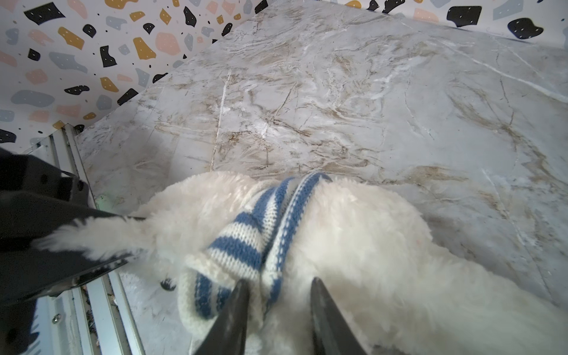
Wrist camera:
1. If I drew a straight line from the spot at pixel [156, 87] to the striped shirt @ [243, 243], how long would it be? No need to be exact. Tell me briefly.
As the crow flies, the spot at pixel [156, 87] to the striped shirt @ [243, 243] is 56 centimeters.
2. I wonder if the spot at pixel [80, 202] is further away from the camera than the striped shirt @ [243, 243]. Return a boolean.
true
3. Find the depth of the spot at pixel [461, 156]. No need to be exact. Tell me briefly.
Seen from the camera, the spot at pixel [461, 156] lies at a depth of 26 centimeters.
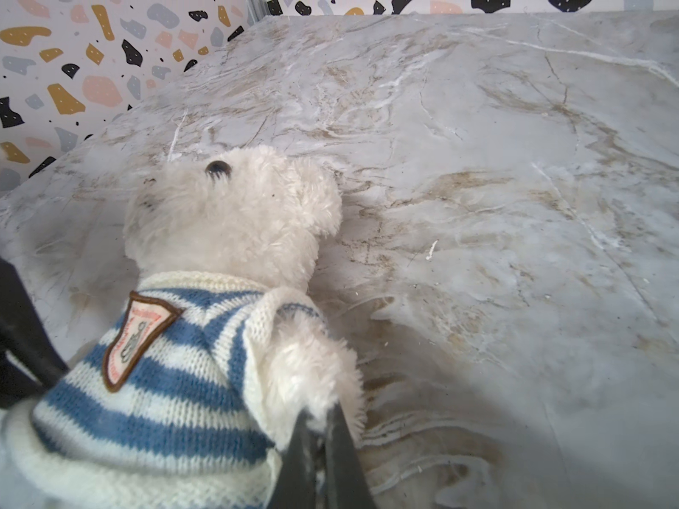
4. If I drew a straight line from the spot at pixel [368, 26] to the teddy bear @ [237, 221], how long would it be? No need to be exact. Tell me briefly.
As the crow flies, the spot at pixel [368, 26] to the teddy bear @ [237, 221] is 50 centimeters.
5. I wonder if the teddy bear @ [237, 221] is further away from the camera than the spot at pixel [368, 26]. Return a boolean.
false
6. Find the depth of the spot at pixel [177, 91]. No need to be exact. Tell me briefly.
Seen from the camera, the spot at pixel [177, 91] lies at a depth of 52 centimeters.
